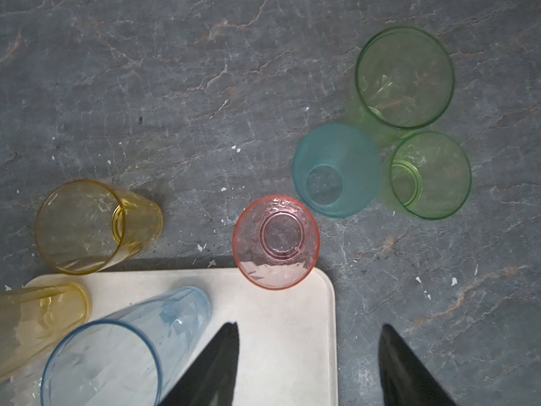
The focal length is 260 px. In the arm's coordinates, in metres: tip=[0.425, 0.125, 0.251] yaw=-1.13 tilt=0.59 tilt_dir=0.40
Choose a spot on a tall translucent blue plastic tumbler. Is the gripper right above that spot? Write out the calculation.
Tall translucent blue plastic tumbler: at (337, 167)
Where the gripper would land: (302, 265)
Gap right in the image ~ 0.032 m
Gap up in the image ~ 0.085 m
Image right, in the arm's axes = (cos(yaw), sin(yaw)) = (cos(-1.13), sin(-1.13)) = (0.427, -0.904)
Image up, in the arm's axes = (-sin(yaw), cos(yaw)) = (0.904, 0.427)
Move = gap right * image right + gap up * image up = 0.032 * (0.427, -0.904) + 0.085 * (0.904, 0.427) = (0.091, 0.007) m
Goal = tip + move = (0.425, 0.125) + (0.091, 0.007) = (0.516, 0.132) m
Distance to move = sqrt(0.091**2 + 0.007**2) = 0.091 m
Lined up (within 0.02 m)? 0.091 >= 0.02, so no
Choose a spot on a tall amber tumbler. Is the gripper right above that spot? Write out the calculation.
Tall amber tumbler: at (13, 324)
Where the gripper would land: (302, 265)
Gap right in the image ~ -0.257 m
Gap up in the image ~ -0.043 m
Image right, in the arm's axes = (cos(yaw), sin(yaw)) = (cos(-1.13), sin(-1.13)) = (0.427, -0.904)
Image up, in the arm's axes = (-sin(yaw), cos(yaw)) = (0.904, 0.427)
Move = gap right * image right + gap up * image up = -0.257 * (0.427, -0.904) + (-0.043) * (0.904, 0.427) = (-0.149, 0.214) m
Goal = tip + move = (0.425, 0.125) + (-0.149, 0.214) = (0.276, 0.339) m
Distance to move = sqrt((-0.149)**2 + 0.214**2) = 0.261 m
Lined up (within 0.02 m)? 0.261 >= 0.02, so no
